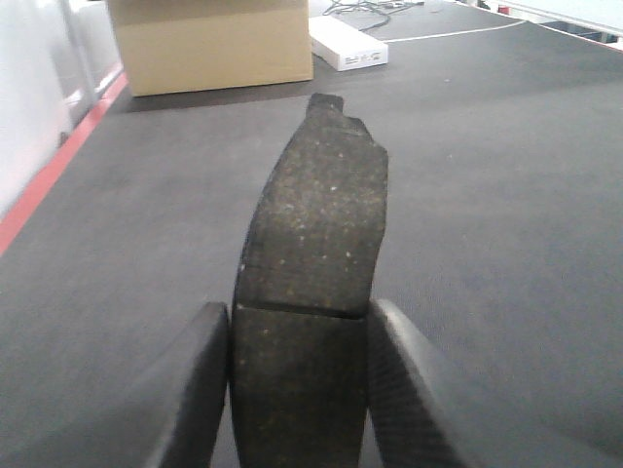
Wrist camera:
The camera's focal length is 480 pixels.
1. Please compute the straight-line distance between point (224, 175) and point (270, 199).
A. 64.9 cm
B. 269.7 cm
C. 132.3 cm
A. 64.9 cm
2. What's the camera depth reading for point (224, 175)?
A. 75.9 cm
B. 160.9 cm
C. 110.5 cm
A. 75.9 cm
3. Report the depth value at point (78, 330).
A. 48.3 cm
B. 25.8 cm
A. 48.3 cm
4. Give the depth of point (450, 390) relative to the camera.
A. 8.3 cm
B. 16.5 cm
A. 8.3 cm
